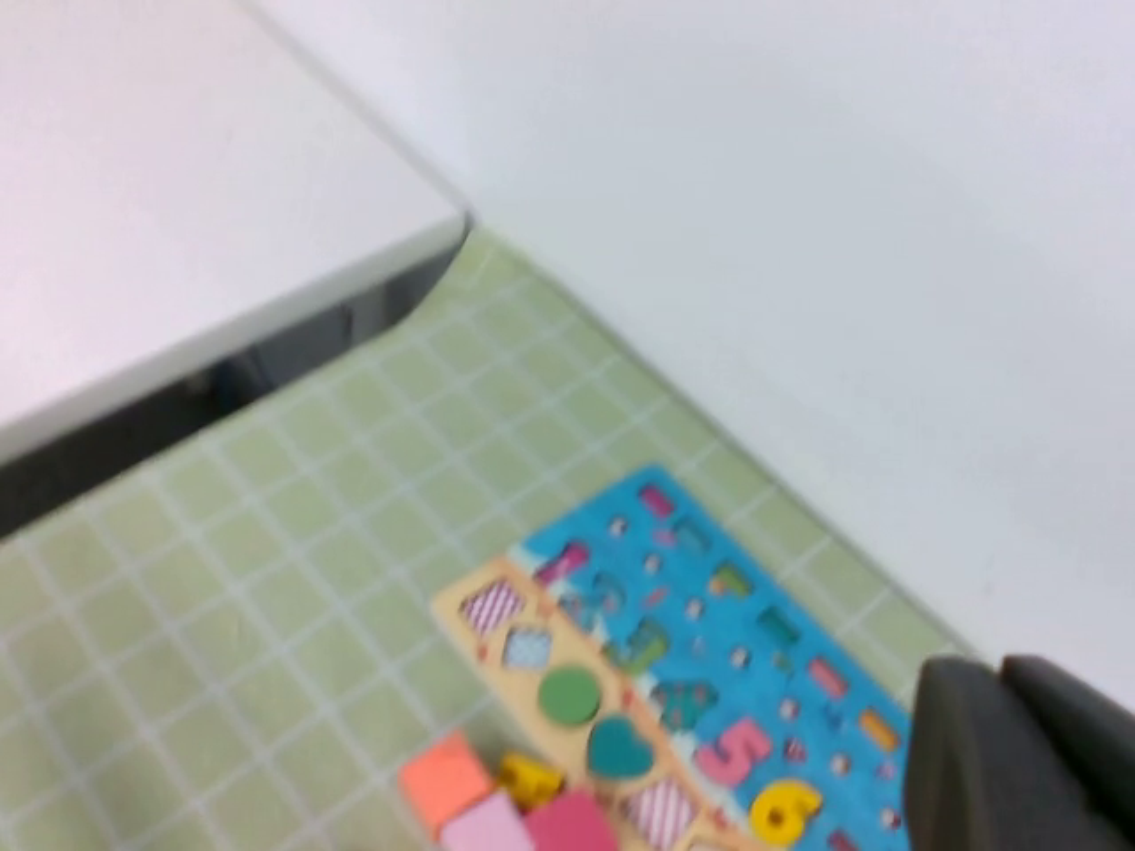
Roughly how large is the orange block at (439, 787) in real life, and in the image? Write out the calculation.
Real span ~ 3.9 cm
Endpoints: (411, 807), (479, 762)
Apparent span = sqrt((479 - 411)**2 + (807 - 762)**2) = 82 px
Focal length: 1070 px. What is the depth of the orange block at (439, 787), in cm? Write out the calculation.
Distance from the camera = focal length * real span / apparent span = 1070 * 3.9 / 82 = 50.9 cm
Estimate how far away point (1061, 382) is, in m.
0.502
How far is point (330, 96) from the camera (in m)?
0.845
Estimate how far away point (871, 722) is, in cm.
61.1
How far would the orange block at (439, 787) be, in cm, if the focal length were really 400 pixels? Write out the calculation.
Distance from the camera = focal length * real span / apparent span = 400 * 3.9 / 82 = 19.0 cm
